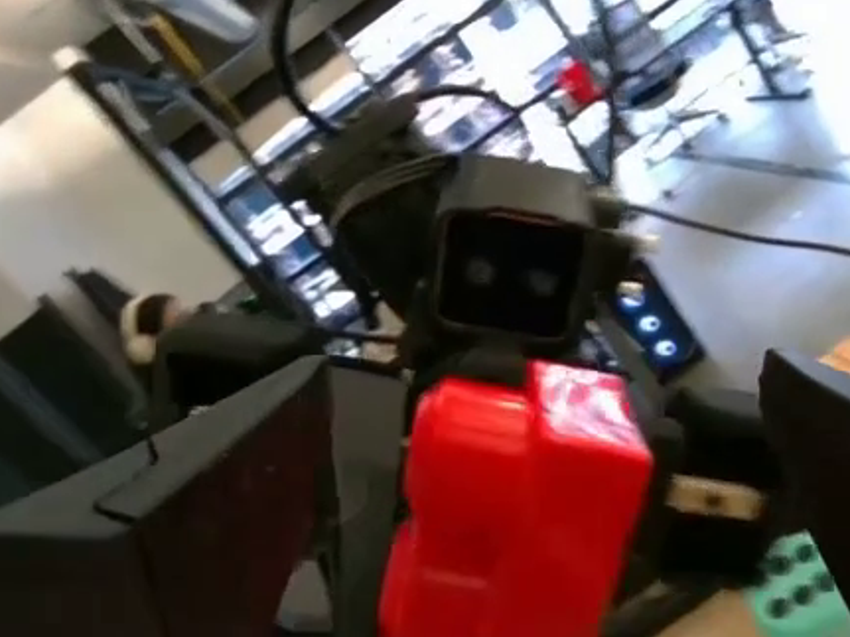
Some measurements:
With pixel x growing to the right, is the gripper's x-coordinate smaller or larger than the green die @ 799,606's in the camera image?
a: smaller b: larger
a
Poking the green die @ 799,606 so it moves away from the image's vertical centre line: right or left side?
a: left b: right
a
